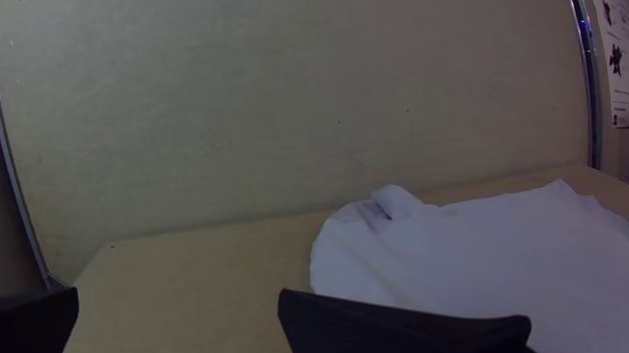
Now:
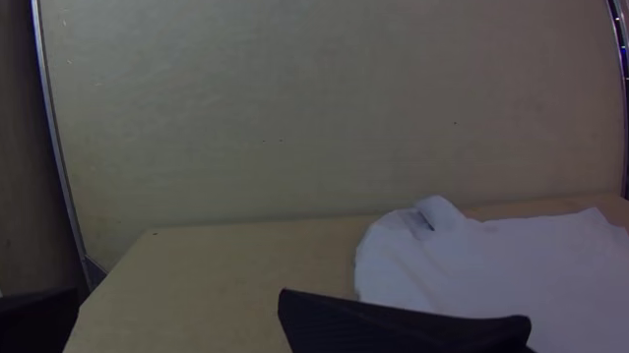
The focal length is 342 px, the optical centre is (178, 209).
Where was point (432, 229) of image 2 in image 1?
[390, 218]
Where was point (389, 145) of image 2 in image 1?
[340, 139]
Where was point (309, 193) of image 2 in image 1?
[263, 194]
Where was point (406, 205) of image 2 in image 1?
[362, 196]
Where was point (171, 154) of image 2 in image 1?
[123, 167]
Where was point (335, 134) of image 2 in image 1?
[284, 133]
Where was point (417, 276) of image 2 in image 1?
[375, 267]
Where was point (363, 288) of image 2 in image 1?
[317, 284]
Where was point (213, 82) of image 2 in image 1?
[158, 91]
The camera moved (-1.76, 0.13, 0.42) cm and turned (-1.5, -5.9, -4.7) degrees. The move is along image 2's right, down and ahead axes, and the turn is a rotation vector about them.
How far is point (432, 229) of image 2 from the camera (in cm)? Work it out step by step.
In image 1: (390, 218)
Lens distortion: too large to triangulate
Estimated depth ≈ 37.7 cm
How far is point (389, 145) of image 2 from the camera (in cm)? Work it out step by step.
In image 1: (340, 139)
Lens distortion: too large to triangulate
Estimated depth ≈ 48.2 cm
